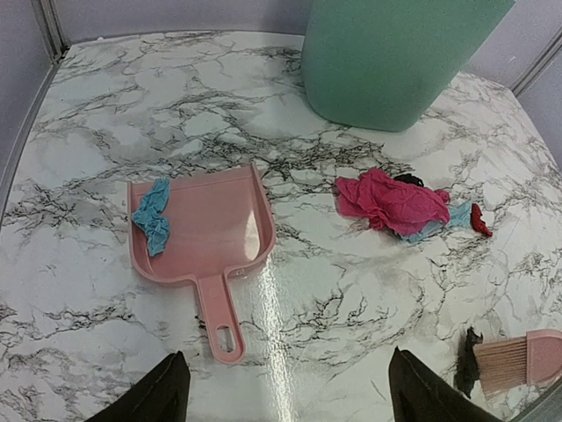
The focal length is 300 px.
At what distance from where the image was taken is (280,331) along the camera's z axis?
267 millimetres

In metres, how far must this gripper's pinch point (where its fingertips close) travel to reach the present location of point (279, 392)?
0.183

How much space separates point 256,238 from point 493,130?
554 mm

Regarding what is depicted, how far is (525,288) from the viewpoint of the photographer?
0.347 metres

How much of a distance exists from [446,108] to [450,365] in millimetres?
455

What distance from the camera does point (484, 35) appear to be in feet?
0.794

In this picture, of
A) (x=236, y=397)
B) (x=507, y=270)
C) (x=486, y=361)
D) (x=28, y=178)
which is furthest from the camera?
(x=507, y=270)

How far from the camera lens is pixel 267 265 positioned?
11.52 inches

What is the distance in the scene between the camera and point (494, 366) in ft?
0.814

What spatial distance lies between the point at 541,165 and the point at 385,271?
562mm

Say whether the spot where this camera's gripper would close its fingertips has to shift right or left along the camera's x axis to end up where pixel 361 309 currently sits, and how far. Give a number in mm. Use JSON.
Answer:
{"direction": "right", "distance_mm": 77}

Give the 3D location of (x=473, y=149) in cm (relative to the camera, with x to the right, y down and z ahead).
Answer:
(34.1, -12.3, 45.7)

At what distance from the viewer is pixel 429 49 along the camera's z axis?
26.5 centimetres

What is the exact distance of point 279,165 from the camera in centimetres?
34.8

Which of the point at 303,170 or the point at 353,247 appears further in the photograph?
the point at 303,170

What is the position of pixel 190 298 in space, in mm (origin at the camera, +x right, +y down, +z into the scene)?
(-91, 77, 263)

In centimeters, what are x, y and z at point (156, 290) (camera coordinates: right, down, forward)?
(-12.4, 7.0, 25.9)

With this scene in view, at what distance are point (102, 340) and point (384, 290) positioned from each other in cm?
29.3

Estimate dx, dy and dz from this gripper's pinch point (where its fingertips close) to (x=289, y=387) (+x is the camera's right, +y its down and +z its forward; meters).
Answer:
(0.002, 0.104, 0.151)

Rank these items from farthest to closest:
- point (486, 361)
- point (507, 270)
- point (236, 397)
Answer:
point (507, 270), point (486, 361), point (236, 397)

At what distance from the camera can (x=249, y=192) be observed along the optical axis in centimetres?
32.1

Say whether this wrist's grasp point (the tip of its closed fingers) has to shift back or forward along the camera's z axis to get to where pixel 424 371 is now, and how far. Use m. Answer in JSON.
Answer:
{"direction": "back", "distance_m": 0.018}

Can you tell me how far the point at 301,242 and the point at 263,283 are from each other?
6.1 cm

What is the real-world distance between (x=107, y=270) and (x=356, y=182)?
28.7cm

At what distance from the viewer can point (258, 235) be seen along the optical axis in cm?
30.2

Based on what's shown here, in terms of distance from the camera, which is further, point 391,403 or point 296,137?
point 296,137

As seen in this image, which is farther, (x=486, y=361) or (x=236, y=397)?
(x=486, y=361)
